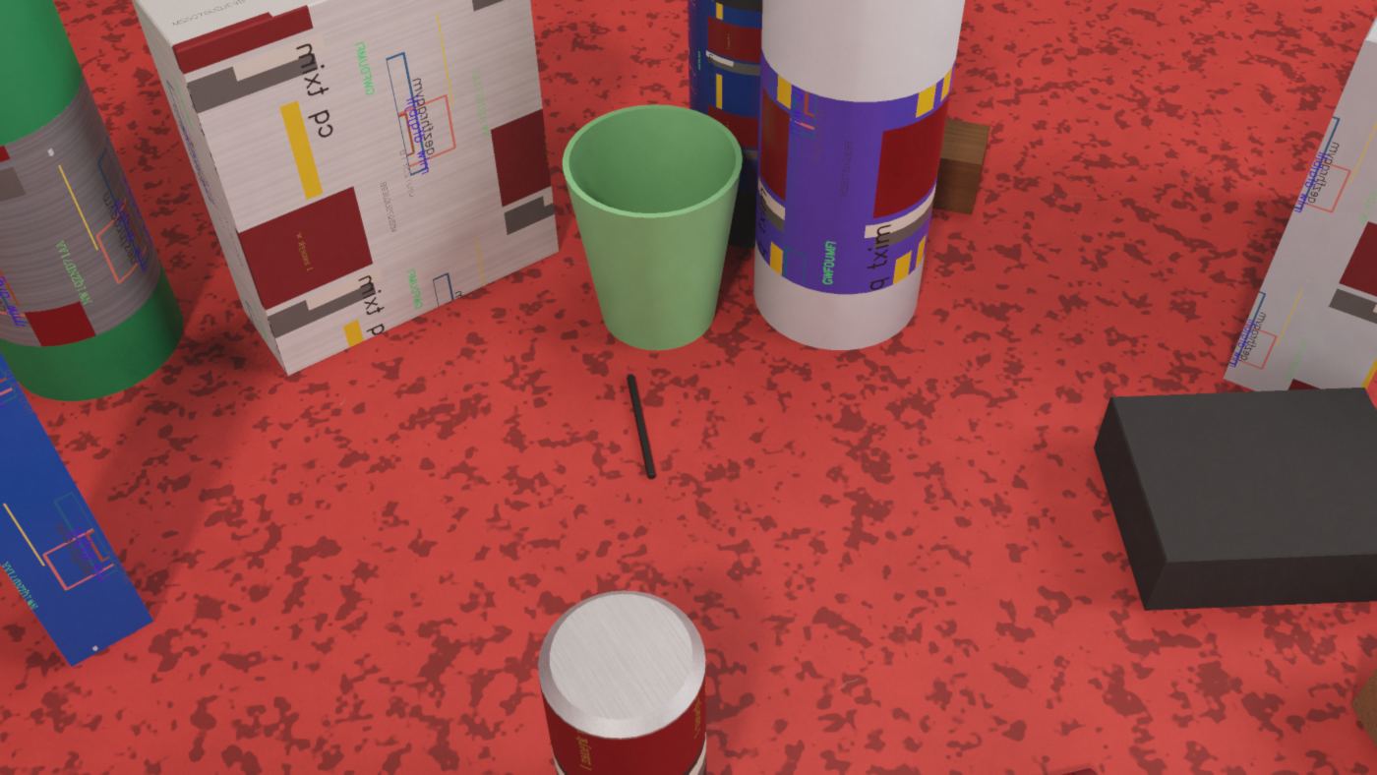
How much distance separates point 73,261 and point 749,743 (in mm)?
377

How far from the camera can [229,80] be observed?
56.5 cm

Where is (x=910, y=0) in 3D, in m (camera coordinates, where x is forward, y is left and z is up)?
(0.545, -0.090, 0.157)

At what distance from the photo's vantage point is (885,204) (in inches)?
24.59

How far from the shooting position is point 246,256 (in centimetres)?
62.6

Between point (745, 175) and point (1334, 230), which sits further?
point (745, 175)

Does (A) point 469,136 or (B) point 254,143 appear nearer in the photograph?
(B) point 254,143

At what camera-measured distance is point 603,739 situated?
409 mm

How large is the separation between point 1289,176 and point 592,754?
0.578m

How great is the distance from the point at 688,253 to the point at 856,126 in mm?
102

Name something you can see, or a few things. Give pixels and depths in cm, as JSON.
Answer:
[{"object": "cube", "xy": [960, 166], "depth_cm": 74.2}, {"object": "cup", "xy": [654, 252], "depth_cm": 63.2}]

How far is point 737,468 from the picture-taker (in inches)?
25.31

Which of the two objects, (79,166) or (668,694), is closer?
(668,694)

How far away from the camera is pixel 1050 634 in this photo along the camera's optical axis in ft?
1.901

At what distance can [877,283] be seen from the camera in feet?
2.175

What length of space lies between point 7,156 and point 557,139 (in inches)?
12.87

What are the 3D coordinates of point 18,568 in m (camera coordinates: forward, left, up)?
(0.524, 0.261, -0.071)

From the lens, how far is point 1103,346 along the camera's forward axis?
69.4 cm
